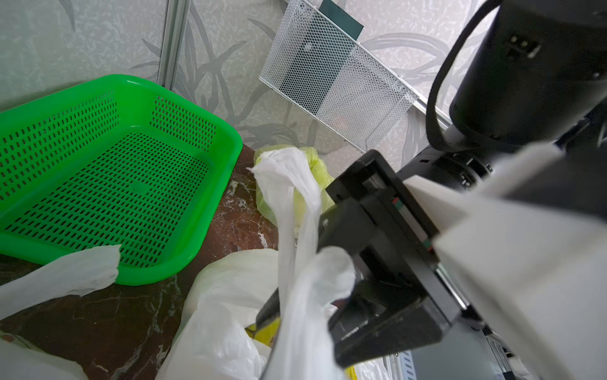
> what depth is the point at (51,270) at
Roughly 17.8 centimeters
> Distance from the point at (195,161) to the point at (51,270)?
Roughly 35.1 centimeters
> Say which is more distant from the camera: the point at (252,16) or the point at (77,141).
The point at (252,16)
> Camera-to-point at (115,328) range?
Roughly 26.3 centimeters
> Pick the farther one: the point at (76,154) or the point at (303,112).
The point at (303,112)
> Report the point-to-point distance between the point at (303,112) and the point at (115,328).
Roughly 60.6 centimeters
